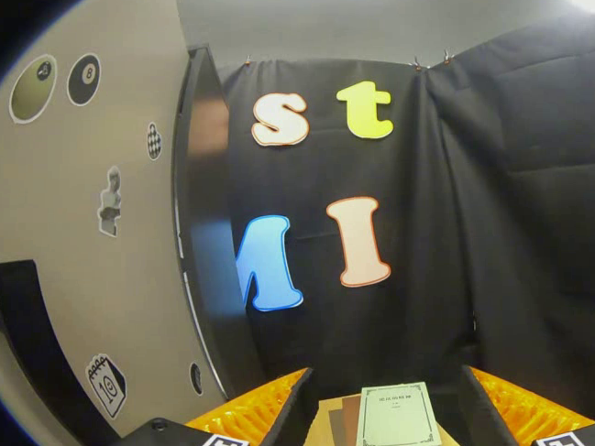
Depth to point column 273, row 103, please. 926mm
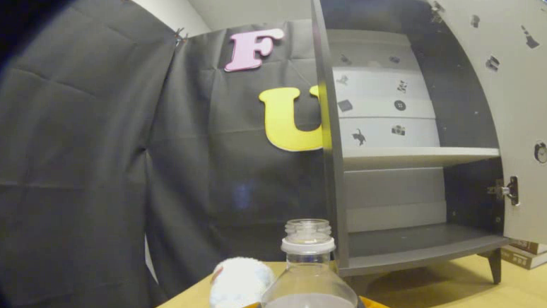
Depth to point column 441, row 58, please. 494mm
